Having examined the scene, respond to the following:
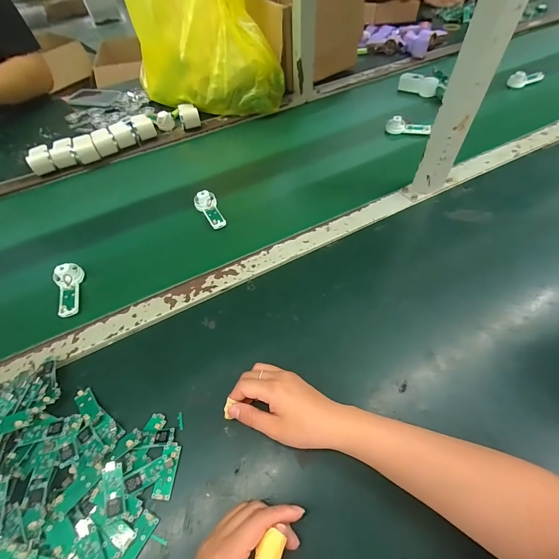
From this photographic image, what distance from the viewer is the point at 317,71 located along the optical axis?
820 mm

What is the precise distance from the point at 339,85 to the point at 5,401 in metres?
0.927

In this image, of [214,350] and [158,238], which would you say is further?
[158,238]

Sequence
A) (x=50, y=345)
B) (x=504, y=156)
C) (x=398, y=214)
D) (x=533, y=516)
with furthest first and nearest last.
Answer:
(x=504, y=156) > (x=398, y=214) > (x=50, y=345) > (x=533, y=516)

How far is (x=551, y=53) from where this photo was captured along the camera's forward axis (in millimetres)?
944

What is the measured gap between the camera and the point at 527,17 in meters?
1.071

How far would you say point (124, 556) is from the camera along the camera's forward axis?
0.282 meters

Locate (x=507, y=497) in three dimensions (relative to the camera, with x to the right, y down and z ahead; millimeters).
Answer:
(192, 184, 253)

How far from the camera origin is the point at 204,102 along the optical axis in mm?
742

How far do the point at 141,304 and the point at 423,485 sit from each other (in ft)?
1.340

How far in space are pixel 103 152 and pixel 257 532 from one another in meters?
0.743

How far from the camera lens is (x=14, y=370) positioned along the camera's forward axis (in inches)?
15.74

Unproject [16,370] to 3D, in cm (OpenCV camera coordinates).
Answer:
(-34.9, 12.1, 39.9)

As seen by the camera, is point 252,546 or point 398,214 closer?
point 252,546

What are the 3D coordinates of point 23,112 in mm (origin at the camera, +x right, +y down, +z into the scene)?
(-773, -504, 907)

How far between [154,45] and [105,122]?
0.225 metres

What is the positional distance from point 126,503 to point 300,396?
0.203 metres

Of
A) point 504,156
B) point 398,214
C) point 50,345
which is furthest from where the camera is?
point 504,156

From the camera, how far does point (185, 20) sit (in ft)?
2.121

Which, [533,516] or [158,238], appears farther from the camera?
[158,238]

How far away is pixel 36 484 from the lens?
0.304 meters

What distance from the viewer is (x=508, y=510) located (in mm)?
252

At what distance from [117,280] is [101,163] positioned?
0.357 meters
